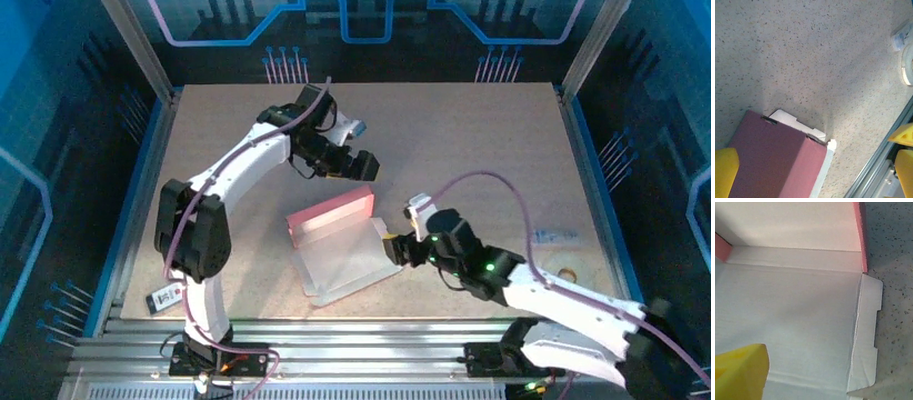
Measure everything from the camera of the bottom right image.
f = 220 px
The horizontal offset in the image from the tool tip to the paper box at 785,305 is 64 millimetres to the left.
